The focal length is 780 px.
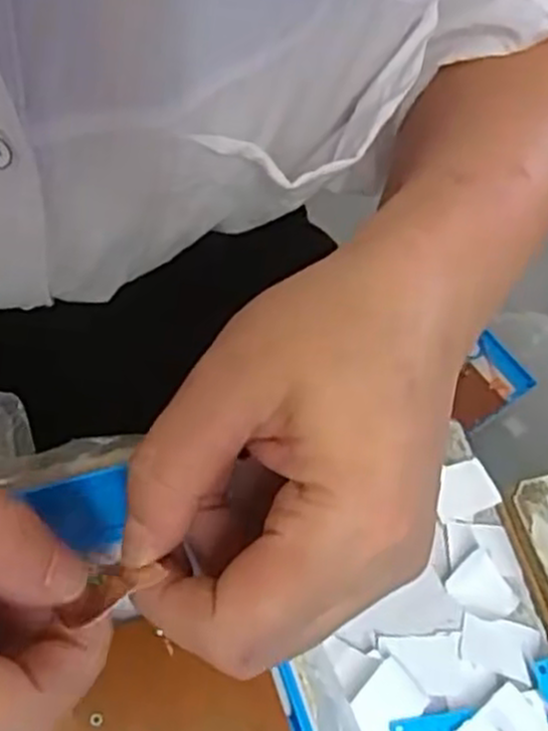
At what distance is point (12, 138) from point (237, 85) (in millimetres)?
74

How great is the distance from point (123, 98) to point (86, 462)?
116 millimetres

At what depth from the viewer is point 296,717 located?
0.761 ft

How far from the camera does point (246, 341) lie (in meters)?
0.200

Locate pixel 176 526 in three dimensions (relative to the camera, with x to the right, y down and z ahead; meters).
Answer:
(-0.026, 0.041, 0.196)

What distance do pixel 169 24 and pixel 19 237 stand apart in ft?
0.251

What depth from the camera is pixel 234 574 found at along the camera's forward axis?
181 mm

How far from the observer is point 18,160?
21.9cm

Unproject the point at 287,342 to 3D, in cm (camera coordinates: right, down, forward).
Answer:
(0.2, -0.5, 19.5)

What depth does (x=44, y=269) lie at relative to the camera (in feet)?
0.816

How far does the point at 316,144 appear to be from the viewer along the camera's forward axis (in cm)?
30.8

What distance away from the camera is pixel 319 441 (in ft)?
0.612

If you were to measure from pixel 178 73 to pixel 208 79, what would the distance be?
0.018 metres

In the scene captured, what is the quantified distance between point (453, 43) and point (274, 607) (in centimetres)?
22.5

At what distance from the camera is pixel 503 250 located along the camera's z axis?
25.1 centimetres

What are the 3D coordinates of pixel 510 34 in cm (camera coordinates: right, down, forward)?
(8.1, -11.5, 29.1)

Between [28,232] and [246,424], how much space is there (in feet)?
0.321

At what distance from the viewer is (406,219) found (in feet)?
0.750
